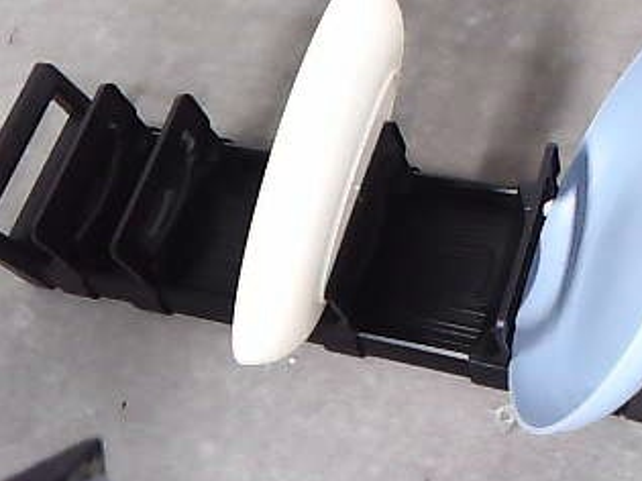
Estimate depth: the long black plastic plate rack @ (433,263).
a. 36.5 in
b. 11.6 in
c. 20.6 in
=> c.
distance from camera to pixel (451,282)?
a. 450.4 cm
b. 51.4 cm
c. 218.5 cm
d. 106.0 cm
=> b.
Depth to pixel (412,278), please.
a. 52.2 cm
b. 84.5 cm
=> a.
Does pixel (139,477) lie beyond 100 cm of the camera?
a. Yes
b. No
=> b.
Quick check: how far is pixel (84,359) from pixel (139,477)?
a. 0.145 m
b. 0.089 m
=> b.
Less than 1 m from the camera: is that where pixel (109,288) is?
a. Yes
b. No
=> a.
